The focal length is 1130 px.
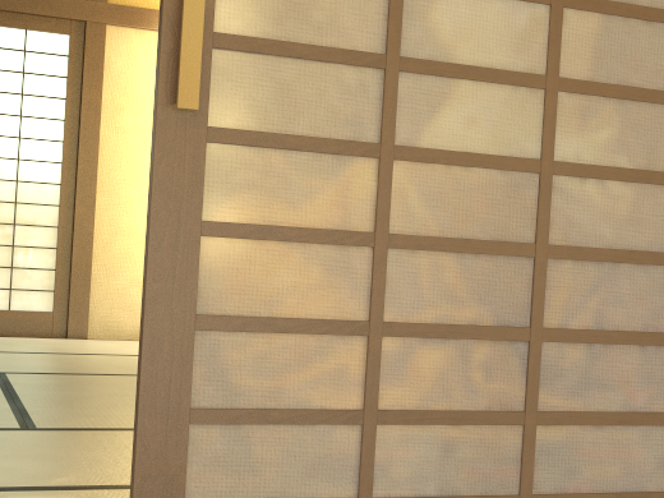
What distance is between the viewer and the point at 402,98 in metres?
2.31

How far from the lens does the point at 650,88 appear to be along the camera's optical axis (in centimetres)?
252

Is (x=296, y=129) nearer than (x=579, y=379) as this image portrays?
Yes

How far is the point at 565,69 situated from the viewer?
244cm

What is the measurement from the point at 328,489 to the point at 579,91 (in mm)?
1002

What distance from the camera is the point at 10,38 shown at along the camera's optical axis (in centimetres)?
784

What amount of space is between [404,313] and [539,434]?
42 cm

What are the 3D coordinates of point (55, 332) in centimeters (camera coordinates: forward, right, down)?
(797, -194, 59)

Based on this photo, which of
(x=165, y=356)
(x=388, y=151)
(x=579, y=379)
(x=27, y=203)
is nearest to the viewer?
(x=165, y=356)

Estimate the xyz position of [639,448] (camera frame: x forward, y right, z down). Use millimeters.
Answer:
(2527, 690, 449)

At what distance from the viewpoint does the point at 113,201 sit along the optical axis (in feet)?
26.6

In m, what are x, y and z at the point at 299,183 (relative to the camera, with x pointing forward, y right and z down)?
(2.24, -0.06, -0.13)

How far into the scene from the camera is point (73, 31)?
796cm

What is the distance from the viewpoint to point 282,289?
7.32ft

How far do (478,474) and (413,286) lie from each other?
0.43m

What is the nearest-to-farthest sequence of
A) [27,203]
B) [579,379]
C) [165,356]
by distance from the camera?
[165,356]
[579,379]
[27,203]

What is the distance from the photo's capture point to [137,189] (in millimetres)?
8152

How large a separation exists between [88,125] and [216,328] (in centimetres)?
607

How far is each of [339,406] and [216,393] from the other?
0.26 meters

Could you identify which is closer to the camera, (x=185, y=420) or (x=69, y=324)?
(x=185, y=420)

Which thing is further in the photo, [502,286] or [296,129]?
[502,286]

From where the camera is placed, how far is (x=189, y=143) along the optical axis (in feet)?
7.06

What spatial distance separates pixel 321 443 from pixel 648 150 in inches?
38.7
